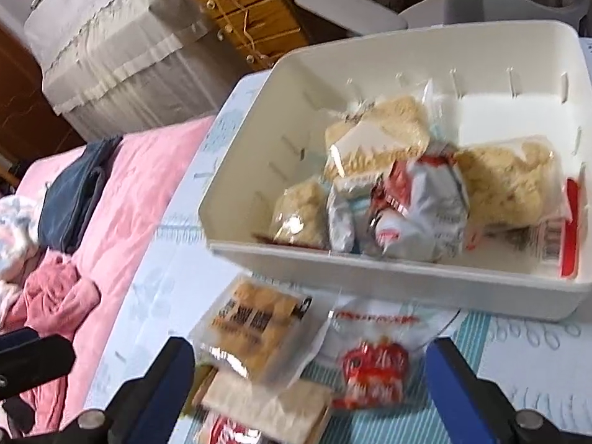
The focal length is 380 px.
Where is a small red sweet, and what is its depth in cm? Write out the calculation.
Position in the image: (373, 365)
Opposite edges: (341, 372), (408, 375)
Span in pixels = √((408 - 341)² + (375 - 372)²) = 67 px
Physical span ≈ 4.6 cm
Depth = focal length × physical span / span in pixels = 380 × 4.6 / 67 = 26.1 cm
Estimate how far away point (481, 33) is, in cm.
29.0
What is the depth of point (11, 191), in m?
2.172
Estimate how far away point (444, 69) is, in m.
0.345
